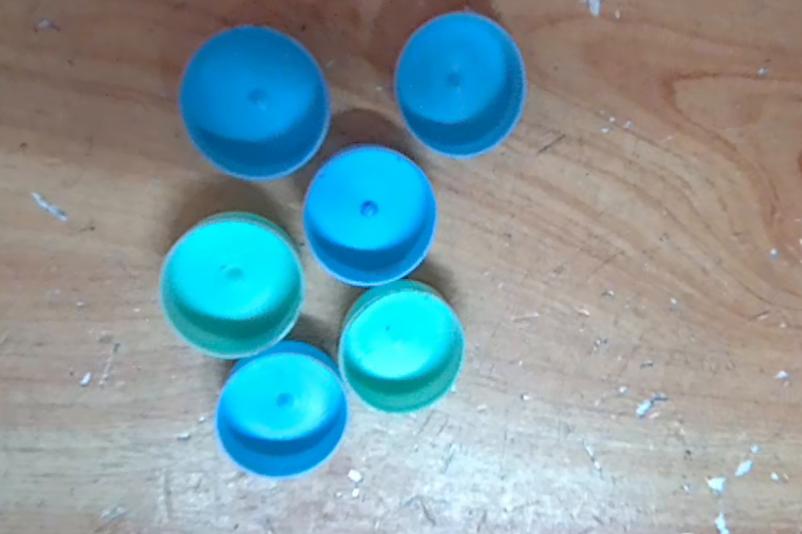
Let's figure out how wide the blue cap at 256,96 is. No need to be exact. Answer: approx. 3 cm
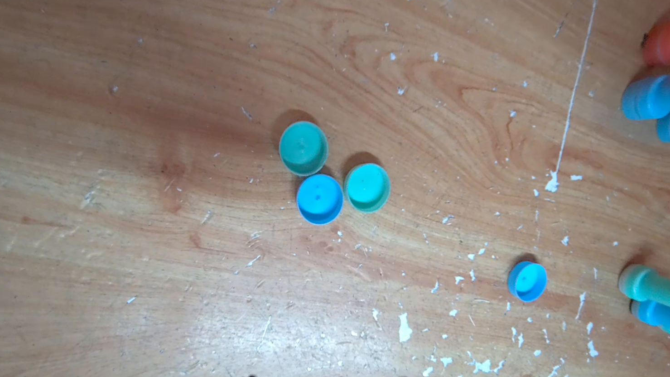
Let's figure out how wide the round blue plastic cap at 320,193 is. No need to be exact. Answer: approx. 3 cm
